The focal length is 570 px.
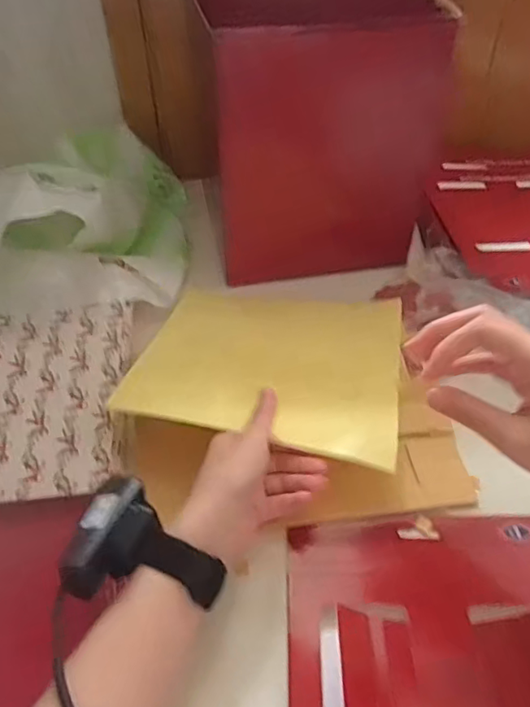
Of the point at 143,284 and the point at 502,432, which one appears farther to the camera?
the point at 143,284

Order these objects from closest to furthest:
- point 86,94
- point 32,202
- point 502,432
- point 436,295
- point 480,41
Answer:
point 502,432 < point 32,202 < point 436,295 < point 86,94 < point 480,41

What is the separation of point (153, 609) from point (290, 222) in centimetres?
40.0

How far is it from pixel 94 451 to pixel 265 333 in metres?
0.19

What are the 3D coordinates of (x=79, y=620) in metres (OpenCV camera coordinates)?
(-0.106, 0.152, 0.314)

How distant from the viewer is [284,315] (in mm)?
552

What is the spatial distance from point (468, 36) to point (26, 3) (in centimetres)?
59.9

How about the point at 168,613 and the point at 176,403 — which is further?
the point at 176,403

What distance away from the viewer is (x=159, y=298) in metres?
0.57

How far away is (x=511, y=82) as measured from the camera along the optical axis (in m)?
0.86

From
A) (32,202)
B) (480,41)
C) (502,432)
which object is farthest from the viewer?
(480,41)

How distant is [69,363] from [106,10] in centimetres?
40.5

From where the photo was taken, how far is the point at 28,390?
47.6 cm

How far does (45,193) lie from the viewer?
0.51 meters

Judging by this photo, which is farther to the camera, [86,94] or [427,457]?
[86,94]

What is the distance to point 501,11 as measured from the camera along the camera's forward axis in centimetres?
82.9

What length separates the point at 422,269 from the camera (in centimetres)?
58.2

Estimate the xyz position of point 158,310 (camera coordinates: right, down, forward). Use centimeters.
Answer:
(-10.5, -4.1, 56.2)

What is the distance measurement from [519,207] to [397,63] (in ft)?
0.77

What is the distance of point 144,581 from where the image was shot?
31.9 centimetres

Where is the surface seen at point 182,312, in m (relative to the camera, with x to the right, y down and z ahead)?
(-0.079, -0.037, 0.546)

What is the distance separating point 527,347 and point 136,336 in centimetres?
36.4

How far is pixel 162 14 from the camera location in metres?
0.65
